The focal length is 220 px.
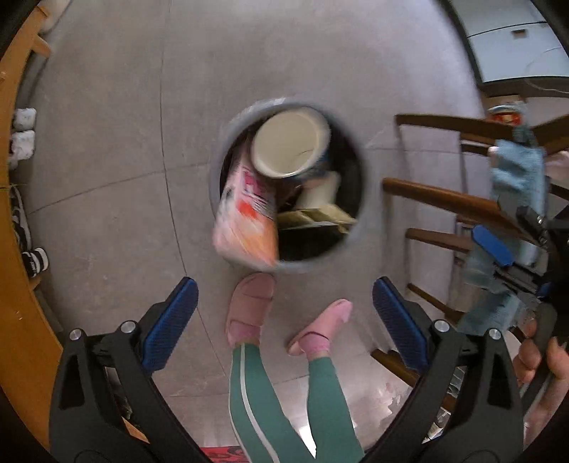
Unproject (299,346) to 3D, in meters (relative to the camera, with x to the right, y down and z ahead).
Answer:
(0.041, 0.370, 0.601)

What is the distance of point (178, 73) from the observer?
0.40m

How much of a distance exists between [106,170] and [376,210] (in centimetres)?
75.8

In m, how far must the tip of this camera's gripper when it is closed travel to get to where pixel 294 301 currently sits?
0.51

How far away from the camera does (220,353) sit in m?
0.57

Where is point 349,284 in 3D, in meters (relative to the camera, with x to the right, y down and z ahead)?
(0.197, 0.183, 0.652)

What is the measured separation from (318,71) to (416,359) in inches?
25.40

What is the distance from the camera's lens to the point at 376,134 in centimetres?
58.5

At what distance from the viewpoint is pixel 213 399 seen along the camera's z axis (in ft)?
1.97

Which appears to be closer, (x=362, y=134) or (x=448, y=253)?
(x=362, y=134)

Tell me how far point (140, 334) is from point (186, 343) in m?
0.61

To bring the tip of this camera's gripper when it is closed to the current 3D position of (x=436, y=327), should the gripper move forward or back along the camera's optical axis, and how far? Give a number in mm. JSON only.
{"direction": "back", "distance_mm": 66}

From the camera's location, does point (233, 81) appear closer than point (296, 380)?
Yes

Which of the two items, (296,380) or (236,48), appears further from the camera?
(296,380)

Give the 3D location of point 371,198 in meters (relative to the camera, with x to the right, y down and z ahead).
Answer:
(0.253, -0.080, 0.618)

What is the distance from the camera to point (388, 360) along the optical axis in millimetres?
669

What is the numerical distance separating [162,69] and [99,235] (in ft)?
1.47

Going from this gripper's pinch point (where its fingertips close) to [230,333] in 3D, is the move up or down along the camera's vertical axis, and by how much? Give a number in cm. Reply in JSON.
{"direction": "down", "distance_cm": 24.4}

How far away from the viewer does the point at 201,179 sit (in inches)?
18.64

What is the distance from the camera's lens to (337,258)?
0.62m

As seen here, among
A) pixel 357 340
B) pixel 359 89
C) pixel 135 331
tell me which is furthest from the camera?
pixel 357 340

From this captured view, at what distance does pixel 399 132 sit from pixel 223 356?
0.91 meters

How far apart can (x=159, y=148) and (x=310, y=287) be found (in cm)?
54.0

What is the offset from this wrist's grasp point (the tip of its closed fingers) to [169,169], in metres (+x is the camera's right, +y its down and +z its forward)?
(-0.268, -0.163, 0.315)

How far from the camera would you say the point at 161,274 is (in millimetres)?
482

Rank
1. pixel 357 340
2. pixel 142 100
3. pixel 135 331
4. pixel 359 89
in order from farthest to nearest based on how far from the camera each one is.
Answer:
pixel 357 340 → pixel 359 89 → pixel 142 100 → pixel 135 331

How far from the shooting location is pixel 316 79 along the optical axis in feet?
1.64
